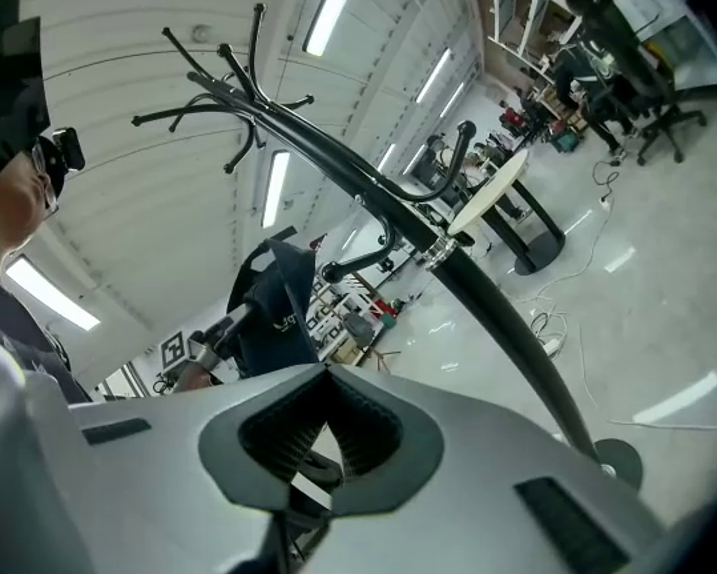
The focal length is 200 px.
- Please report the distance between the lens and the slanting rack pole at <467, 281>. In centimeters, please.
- 22.4 cm
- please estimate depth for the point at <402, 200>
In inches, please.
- 9.2 in
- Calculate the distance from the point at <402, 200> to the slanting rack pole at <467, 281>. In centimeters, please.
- 12.3 cm
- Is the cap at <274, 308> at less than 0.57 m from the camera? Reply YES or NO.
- YES
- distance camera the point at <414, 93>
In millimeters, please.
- 3131 mm
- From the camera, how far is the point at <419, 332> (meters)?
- 2.663 m
